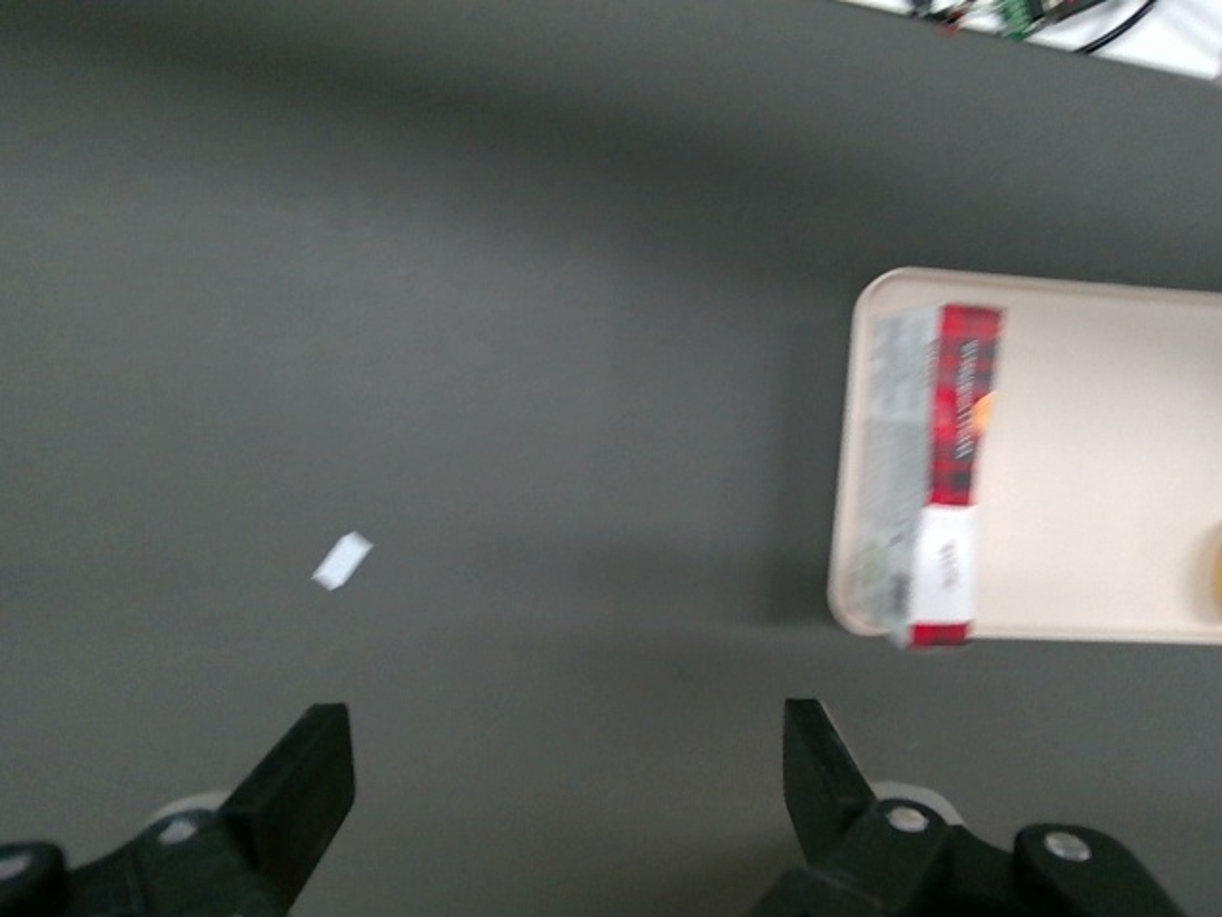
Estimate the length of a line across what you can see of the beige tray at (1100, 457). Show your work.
Physical span ≈ 27.0 cm
Edges: (1024, 636), (1036, 279)
Span in the image = √((1036 - 1024)² + (636 - 279)²) = 357 px
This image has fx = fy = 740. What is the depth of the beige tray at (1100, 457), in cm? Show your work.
Distance from the camera = focal length · physical span / span in the image = 740 · 27.0 / 357 = 56.0 cm
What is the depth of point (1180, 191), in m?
0.551
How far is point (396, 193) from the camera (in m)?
0.492
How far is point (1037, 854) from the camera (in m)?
0.094
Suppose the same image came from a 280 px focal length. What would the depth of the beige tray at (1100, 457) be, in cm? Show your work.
Distance from the camera = focal length · physical span / span in the image = 280 · 27.0 / 357 = 21.2 cm
